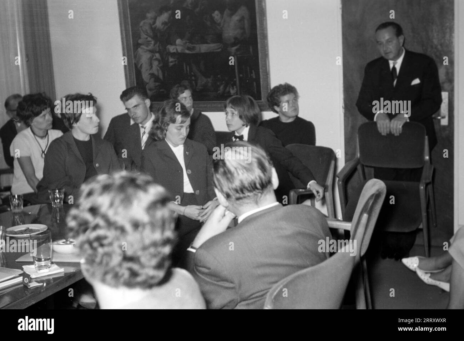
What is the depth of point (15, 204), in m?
2.49
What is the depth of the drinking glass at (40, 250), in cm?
171.1
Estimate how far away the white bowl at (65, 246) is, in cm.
190.3
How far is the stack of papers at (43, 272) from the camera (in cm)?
171.2
